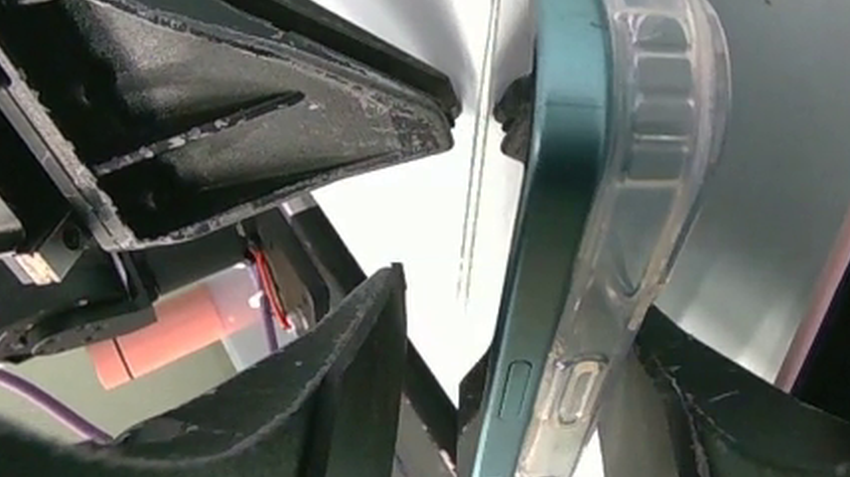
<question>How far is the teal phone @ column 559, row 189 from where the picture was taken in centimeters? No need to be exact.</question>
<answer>About 8 cm</answer>
